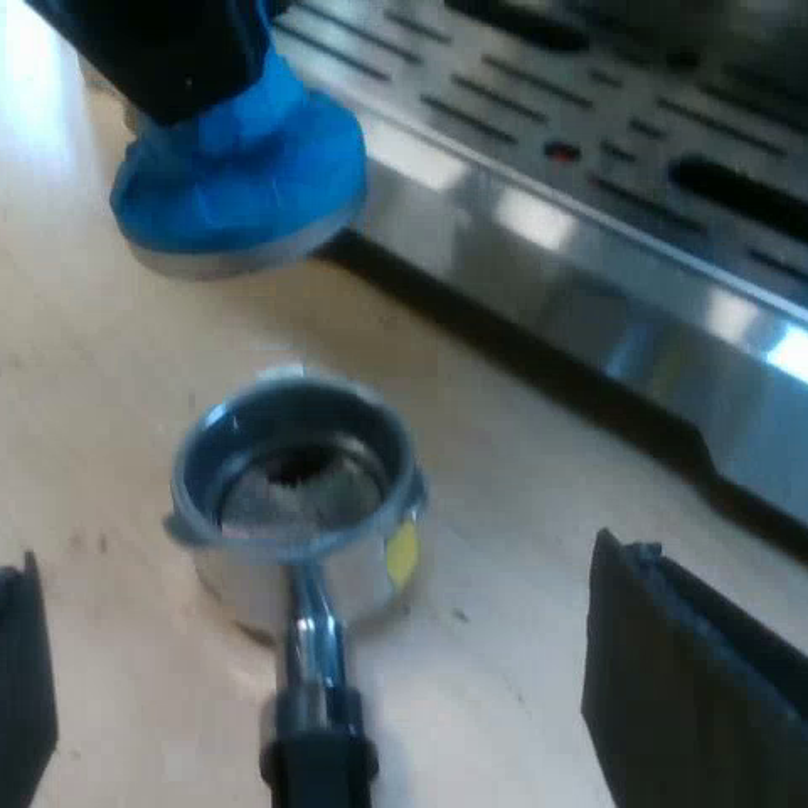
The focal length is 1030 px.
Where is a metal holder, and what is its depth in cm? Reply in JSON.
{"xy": [297, 584], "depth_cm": 23.2}
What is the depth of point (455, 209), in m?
0.297
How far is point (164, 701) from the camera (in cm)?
25.0
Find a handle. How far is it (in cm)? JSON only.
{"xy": [327, 766], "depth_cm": 21.4}
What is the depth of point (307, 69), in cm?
33.4
